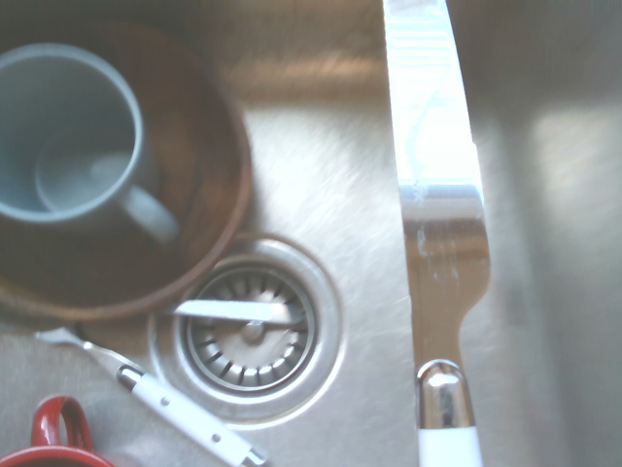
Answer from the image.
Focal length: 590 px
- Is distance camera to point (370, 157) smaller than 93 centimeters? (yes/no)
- yes
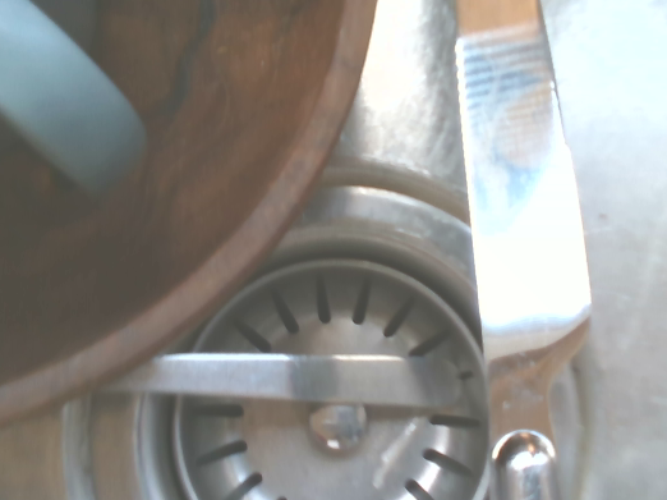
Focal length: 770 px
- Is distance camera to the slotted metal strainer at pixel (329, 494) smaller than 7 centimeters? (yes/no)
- no
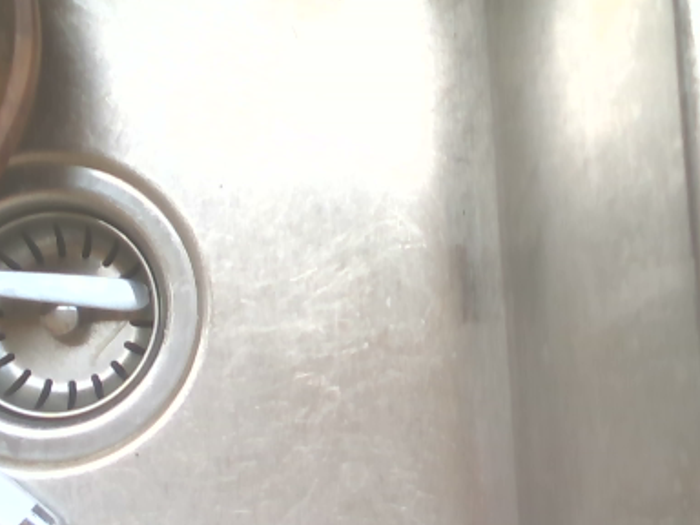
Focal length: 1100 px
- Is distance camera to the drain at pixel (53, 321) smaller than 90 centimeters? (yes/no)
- yes
